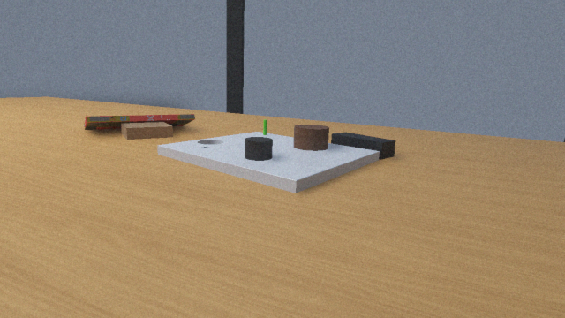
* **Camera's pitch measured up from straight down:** 77°
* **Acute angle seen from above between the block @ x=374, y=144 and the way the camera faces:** 43°
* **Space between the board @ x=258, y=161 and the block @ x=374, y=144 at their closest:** 0.4 cm
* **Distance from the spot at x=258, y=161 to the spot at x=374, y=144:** 17.9 cm
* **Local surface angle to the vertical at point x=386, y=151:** 0°
